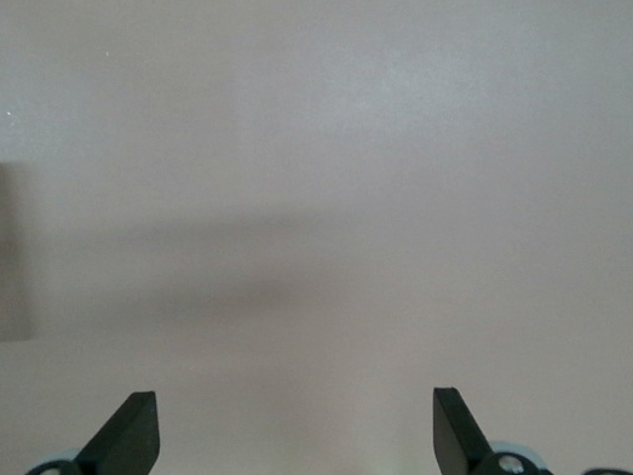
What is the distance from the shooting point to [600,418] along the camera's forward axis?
685mm

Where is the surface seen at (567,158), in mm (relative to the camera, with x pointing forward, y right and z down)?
(613, 335, -106)

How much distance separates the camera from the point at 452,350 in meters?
0.672

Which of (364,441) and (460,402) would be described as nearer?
(460,402)

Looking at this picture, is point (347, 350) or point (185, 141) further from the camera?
point (347, 350)

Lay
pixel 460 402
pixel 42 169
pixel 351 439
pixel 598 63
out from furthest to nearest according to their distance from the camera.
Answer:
pixel 351 439 > pixel 42 169 > pixel 598 63 > pixel 460 402

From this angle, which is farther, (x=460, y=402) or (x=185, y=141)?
(x=185, y=141)

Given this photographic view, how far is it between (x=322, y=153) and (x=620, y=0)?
424 millimetres

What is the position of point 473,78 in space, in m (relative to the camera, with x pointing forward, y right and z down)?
(0.597, 0.204, -0.207)

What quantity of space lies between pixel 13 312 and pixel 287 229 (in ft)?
1.364

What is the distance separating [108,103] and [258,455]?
548 mm

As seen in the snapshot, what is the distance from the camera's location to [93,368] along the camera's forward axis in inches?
27.41

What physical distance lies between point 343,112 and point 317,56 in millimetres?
78

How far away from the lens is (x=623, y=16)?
0.575 metres

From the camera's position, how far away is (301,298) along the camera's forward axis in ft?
2.178

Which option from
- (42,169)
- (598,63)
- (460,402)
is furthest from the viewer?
(42,169)

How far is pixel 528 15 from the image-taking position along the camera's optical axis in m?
0.580

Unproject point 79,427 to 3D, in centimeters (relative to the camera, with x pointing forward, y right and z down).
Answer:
(71.6, -35.8, 28.6)

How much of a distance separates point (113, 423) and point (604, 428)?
774 mm

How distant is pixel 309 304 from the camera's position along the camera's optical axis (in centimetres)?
66.5

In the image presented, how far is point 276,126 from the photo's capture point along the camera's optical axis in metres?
0.618

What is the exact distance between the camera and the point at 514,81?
596 mm

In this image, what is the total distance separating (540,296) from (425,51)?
1.218 feet
